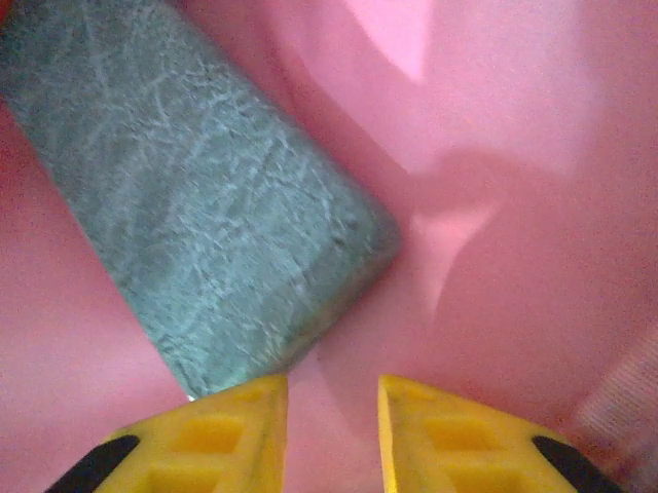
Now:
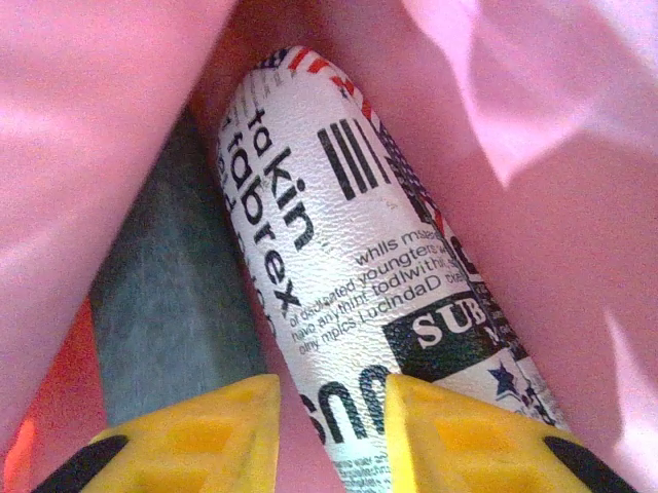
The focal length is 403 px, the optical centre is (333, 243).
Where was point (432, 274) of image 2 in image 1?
moved
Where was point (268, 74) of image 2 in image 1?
out of view
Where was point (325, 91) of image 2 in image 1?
out of view
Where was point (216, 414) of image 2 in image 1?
on the gripper
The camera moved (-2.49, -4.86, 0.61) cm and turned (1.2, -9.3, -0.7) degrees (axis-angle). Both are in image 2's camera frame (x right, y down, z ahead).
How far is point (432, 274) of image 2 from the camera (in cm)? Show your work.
Same point in image 1: it moved, so can't triangulate
Depth ≈ 9.2 cm
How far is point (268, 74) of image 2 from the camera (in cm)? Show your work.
Same point in image 1: out of view, so can't triangulate
Depth ≈ 10.9 cm
